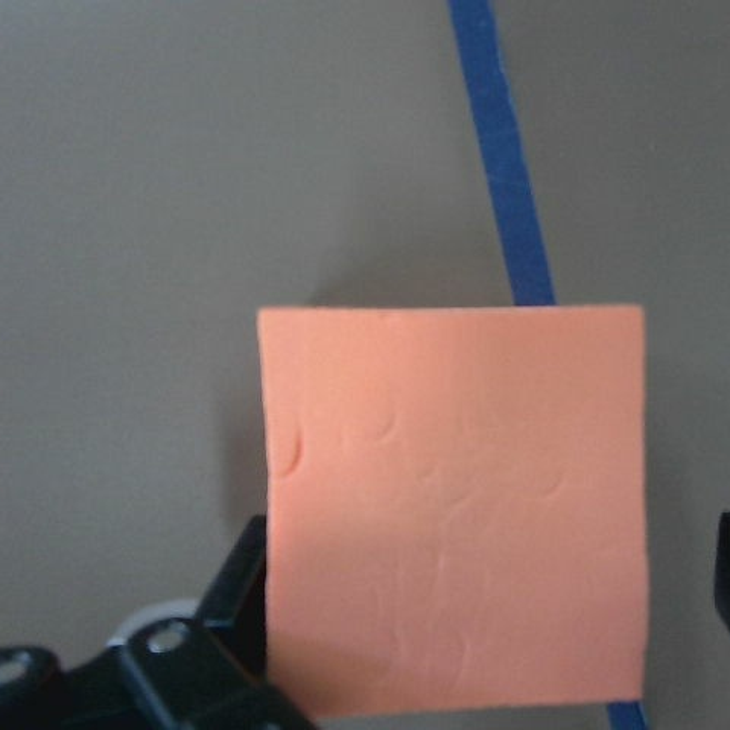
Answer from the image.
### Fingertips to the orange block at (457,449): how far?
roughly 2.3 inches

